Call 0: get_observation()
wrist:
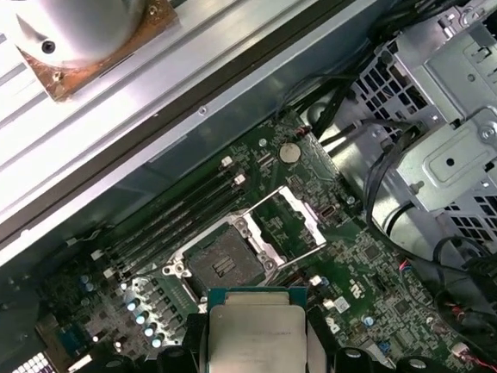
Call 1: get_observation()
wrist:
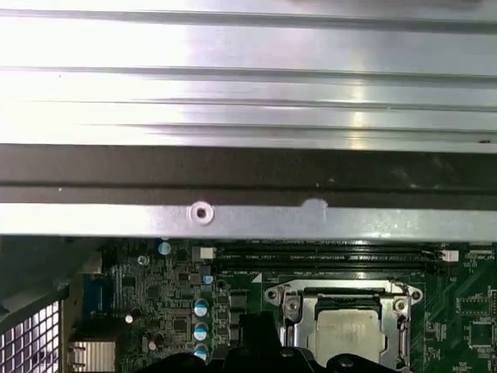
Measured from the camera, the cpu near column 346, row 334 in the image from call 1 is 21.2 cm away.
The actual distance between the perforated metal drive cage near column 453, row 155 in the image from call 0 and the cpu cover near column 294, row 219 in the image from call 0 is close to 14.1 cm.
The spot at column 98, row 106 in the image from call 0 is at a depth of 35.4 cm.
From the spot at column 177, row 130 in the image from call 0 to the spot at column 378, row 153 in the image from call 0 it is 24.0 cm.
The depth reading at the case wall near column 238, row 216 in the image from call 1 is 6.9 cm.
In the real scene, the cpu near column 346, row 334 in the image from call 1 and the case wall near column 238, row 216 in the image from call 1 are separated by 17.8 cm, point to point.
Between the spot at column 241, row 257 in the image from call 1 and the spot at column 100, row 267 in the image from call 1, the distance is 8.3 cm.
